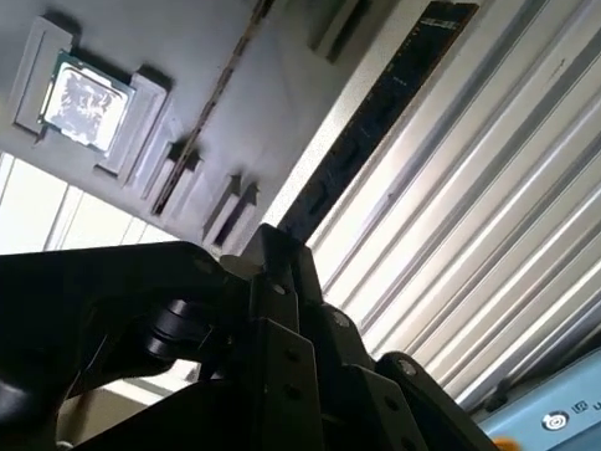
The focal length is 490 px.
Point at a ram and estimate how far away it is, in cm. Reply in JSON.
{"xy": [380, 114], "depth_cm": 13.7}
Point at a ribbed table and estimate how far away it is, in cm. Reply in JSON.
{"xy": [537, 162], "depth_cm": 27.0}
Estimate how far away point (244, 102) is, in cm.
24.4
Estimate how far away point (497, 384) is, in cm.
35.2
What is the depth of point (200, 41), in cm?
23.0
